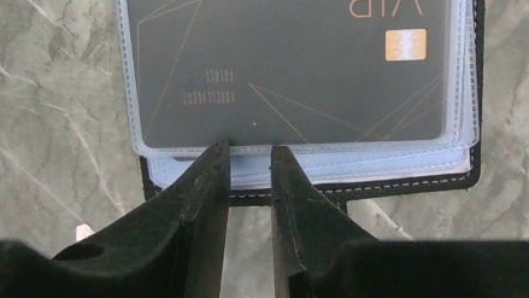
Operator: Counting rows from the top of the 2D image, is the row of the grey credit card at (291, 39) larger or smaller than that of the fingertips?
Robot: smaller
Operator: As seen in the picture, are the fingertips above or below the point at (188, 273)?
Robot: above
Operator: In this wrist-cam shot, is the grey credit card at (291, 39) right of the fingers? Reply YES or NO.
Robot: YES
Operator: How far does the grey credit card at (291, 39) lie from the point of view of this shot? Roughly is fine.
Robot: around 14 cm
